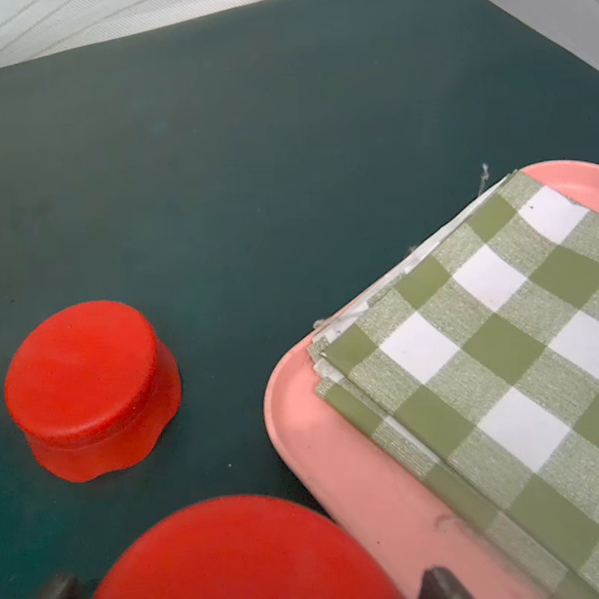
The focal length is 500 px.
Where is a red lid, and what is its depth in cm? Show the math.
Position in the image: (91, 380)
Edges: (51, 317), (137, 462)
Size in pixels = sqrt((137 - 51)**2 + (462 - 317)**2) = 169 px
True size ~ 7.1 cm
Distance = focal length * true size / size in pixels = 500 * 7.1 / 169 = 21.0 cm
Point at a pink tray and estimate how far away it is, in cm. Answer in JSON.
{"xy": [362, 485], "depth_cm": 19.2}
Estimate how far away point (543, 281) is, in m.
0.231
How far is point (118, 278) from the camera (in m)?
0.284
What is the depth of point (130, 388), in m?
0.199
